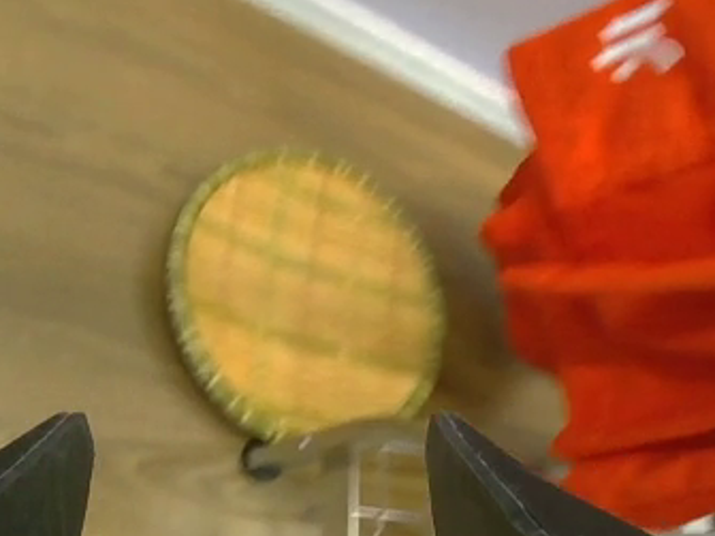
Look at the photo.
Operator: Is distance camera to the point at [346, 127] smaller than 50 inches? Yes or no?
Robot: Yes
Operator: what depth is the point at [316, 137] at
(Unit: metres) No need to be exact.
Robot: It's about 0.55 metres away.
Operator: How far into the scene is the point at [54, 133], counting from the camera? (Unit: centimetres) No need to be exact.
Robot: Somewhere near 44 centimetres.
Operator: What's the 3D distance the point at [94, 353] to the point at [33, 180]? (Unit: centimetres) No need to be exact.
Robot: I'd say 10 centimetres.
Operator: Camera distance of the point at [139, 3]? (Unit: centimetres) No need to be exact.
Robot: The point at [139, 3] sits about 50 centimetres away.
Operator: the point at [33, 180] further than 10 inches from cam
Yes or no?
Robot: Yes
